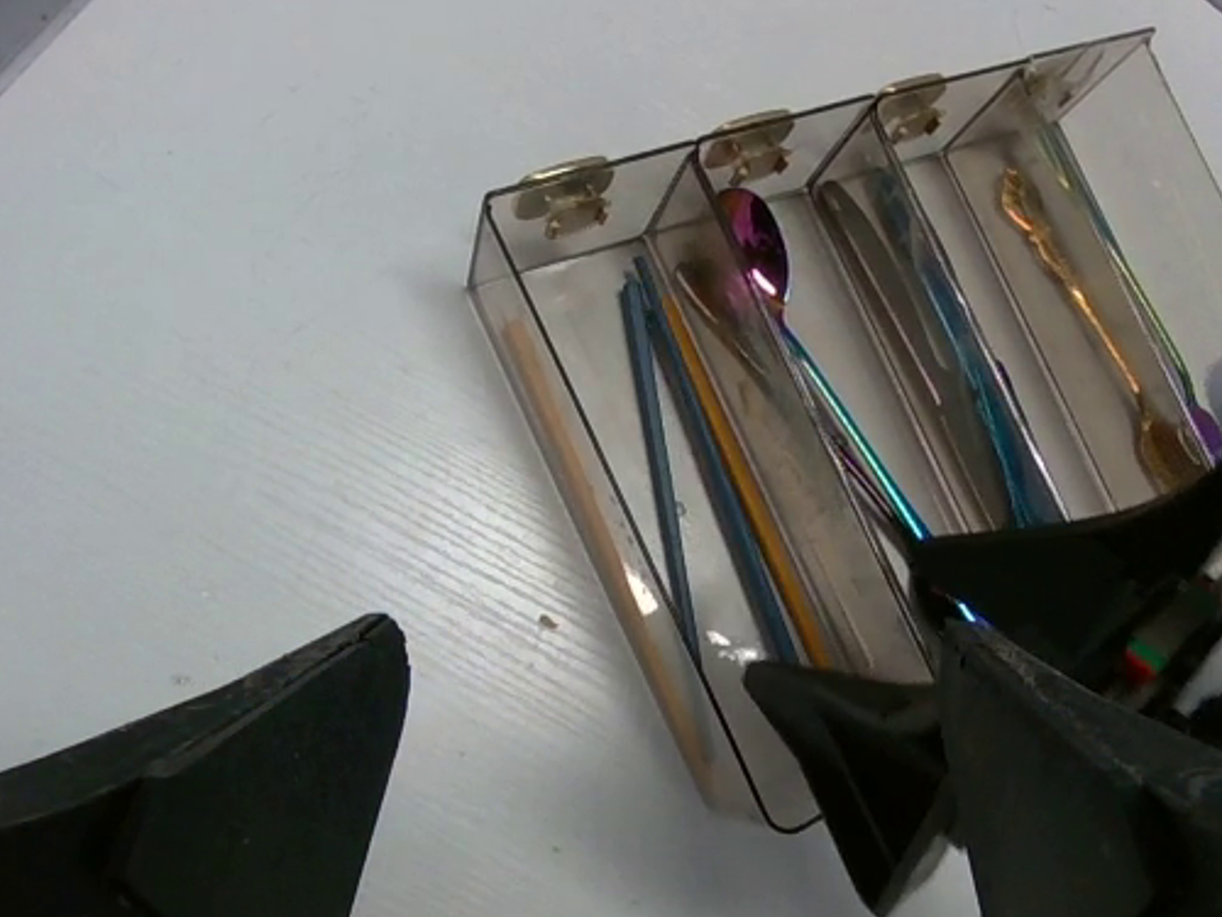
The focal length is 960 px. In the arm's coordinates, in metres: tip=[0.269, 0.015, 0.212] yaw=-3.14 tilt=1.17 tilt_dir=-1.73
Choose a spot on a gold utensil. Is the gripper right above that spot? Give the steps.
Gold utensil: at (1164, 448)
Going straight down, the gripper lands at: (481, 718)
Error right in the picture ≈ 0.308 m
Error up in the picture ≈ 0.134 m
Picture right, in the arm's axes = (cos(yaw), sin(yaw)) = (cos(-3.14), sin(-3.14)) = (-1.000, -0.002)
Picture up, in the arm's axes = (-sin(yaw), cos(yaw)) = (0.002, -1.000)
Move = error right × picture right + error up × picture up = 0.308 × (-1.000, -0.002) + 0.134 × (0.002, -1.000) = (-0.308, -0.135) m
Goal = tip + move = (0.269, 0.015) + (-0.308, -0.135) = (-0.039, -0.120) m
Distance to move = √((-0.308)² + (-0.135)²) = 0.336 m
Lined up (within 0.02 m)? 0.336 ≥ 0.02, so no
